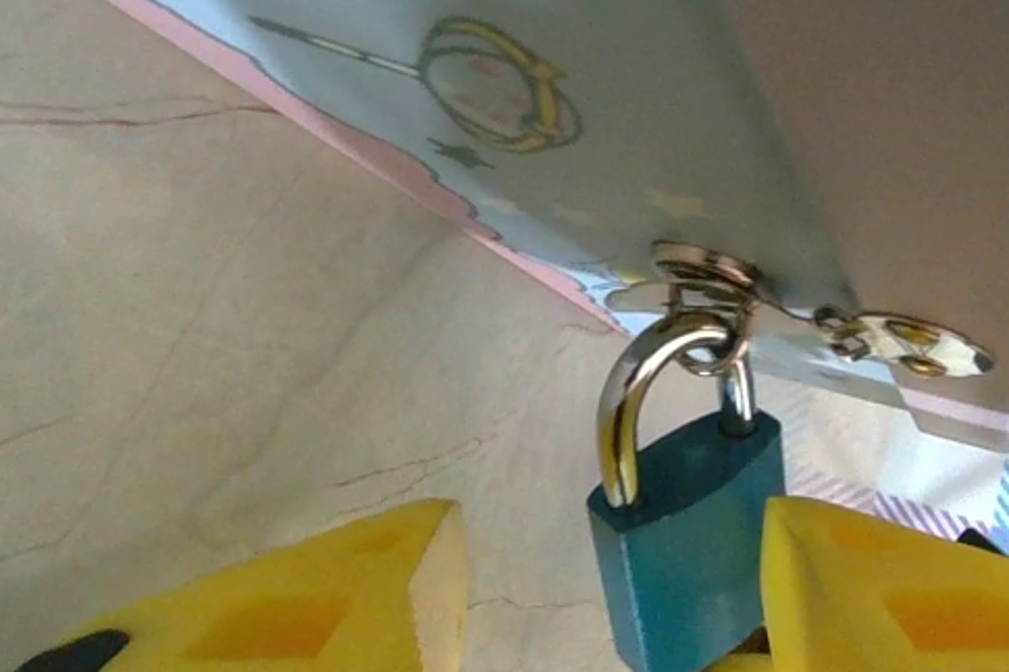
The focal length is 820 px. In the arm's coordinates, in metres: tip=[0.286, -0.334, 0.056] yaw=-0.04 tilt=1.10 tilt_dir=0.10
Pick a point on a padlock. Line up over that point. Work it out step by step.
Padlock: pixel (685, 529)
Going straight down, the gripper lands at: (612, 540)
Error right in the image ≈ 0.003 m
Error up in the image ≈ 0.002 m
Image right, in the arm's axes = (cos(yaw), sin(yaw)) = (cos(-0.04), sin(-0.04)) = (0.999, -0.040)
Image up, in the arm's axes = (-sin(yaw), cos(yaw)) = (0.040, 0.999)
Move = error right × image right + error up × image up = 0.003 × (0.999, -0.040) + 0.002 × (0.040, 0.999) = (0.003, 0.002) m
Goal = tip + move = (0.286, -0.334) + (0.003, 0.002) = (0.289, -0.332) m
Length of the move = √(0.003² + 0.002²) = 0.004 m
Already lined up (within 0.02 m)? 0.004 < 0.02, so yes
